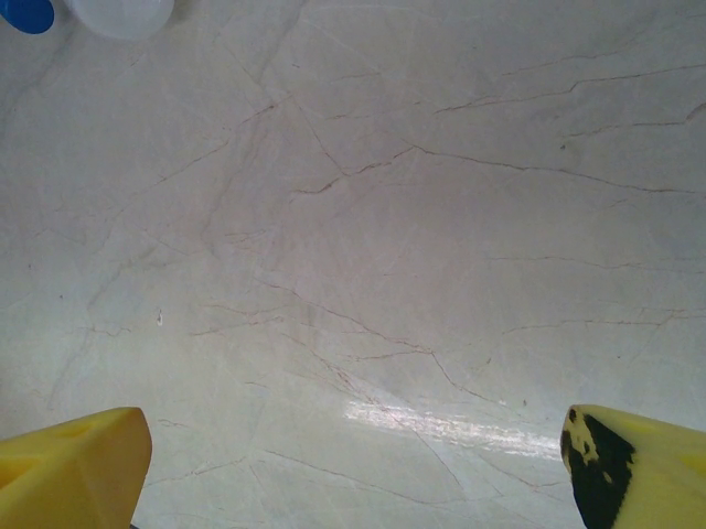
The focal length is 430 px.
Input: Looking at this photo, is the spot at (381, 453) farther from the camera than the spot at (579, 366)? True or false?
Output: True
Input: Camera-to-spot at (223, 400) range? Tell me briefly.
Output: 10.2 in.
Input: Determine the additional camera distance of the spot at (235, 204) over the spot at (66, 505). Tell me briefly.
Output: 6.7 in farther.
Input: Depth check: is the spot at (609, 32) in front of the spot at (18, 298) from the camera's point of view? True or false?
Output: True
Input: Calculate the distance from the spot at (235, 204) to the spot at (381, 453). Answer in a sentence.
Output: The distance is about 5.9 in.
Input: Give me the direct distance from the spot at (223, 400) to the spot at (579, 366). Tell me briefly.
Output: Estimated: 7.7 in.
